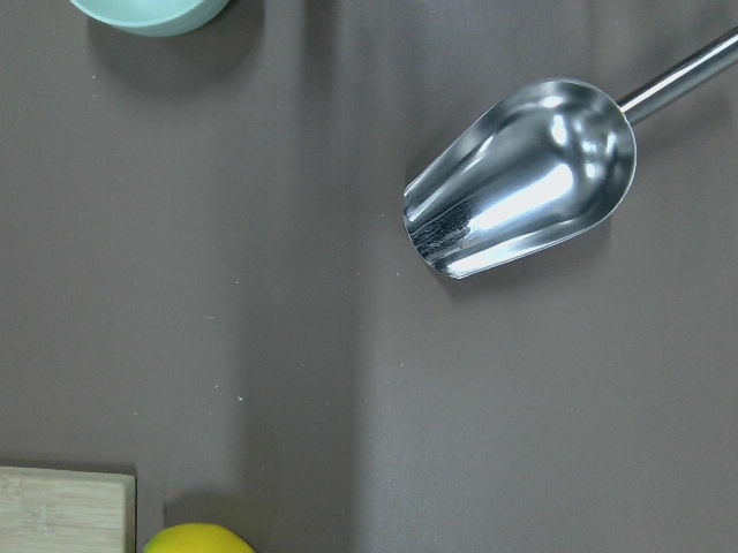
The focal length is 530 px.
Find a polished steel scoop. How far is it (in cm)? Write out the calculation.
Location: (526, 179)
Edges: (551, 79), (607, 217)
Span in pixels = √((607 - 551)² + (217 - 79)²) = 149 px
Actual span ≈ 9.3 cm
Depth = focal length × actual span / span in pixels = 530 × 9.3 / 149 = 33.1 cm
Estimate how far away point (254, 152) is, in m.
0.384
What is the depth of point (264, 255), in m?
0.383
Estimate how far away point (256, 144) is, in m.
0.384
